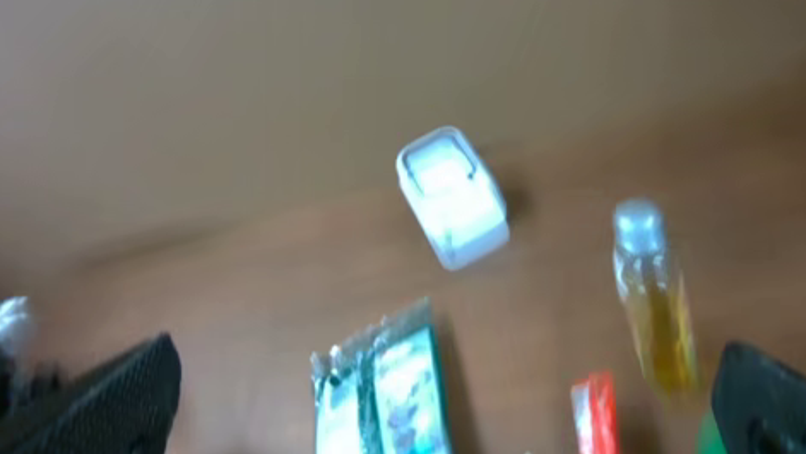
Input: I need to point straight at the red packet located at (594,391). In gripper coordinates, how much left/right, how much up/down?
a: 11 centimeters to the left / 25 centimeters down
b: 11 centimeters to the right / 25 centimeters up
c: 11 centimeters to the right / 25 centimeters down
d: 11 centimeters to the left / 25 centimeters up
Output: c: 11 centimeters to the right / 25 centimeters down
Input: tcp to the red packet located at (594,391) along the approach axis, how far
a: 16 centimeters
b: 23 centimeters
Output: b: 23 centimeters
